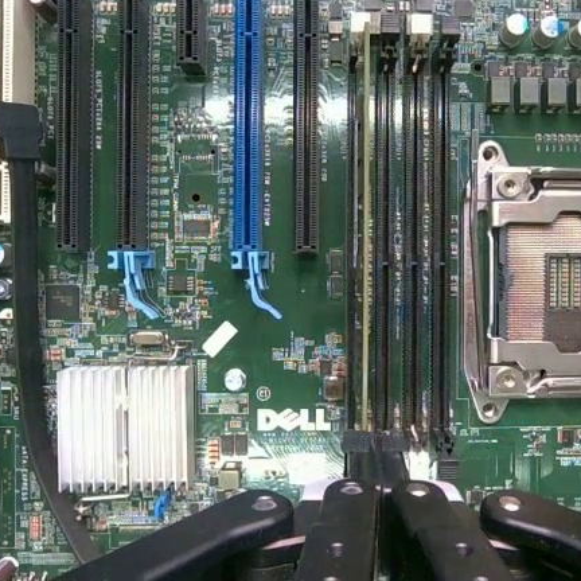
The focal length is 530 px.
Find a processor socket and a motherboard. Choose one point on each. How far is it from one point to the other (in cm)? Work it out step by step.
Processor socket: pixel (561, 244), depth: about 19.5 cm
Motherboard: pixel (358, 190), depth: about 19.3 cm
Offset across the image: about 7.7 cm
Depth offset = 19.5 - 19.3 = 0.2 cm
Distance = sqrt(offset across the image^2 + depth offset^2) = sqrt(7.7^2 + 0.2^2) = 7.7 cm
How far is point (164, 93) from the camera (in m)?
0.192
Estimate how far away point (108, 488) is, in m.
0.184
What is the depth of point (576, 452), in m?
0.197
